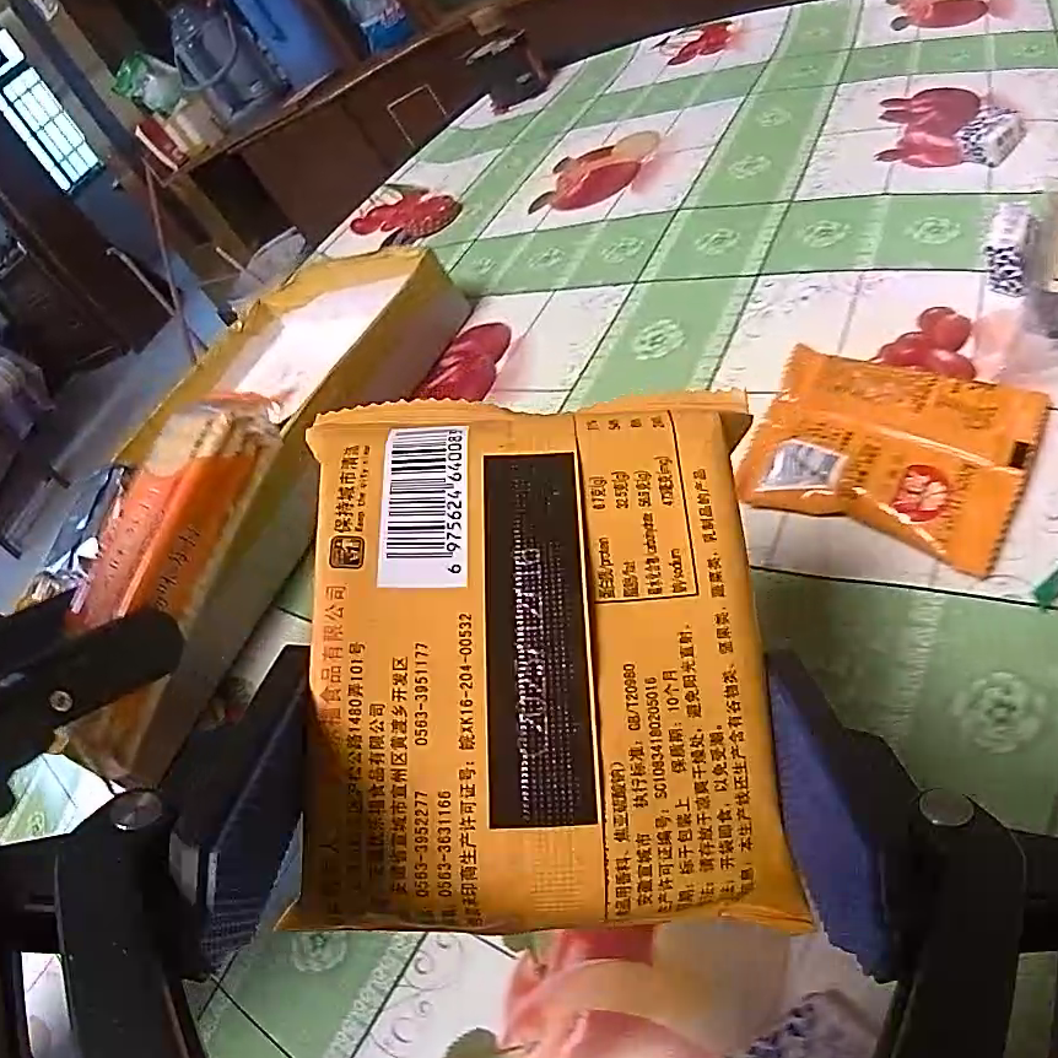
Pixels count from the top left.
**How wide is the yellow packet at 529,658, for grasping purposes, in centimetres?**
Approximately 6.5 cm.

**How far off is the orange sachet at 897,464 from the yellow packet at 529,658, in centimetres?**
Best guess: 13.9 cm.

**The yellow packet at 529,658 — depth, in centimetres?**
Roughly 10.3 cm from the viewpoint.

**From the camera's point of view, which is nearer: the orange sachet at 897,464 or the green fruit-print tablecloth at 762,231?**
Pretty sure it's the orange sachet.

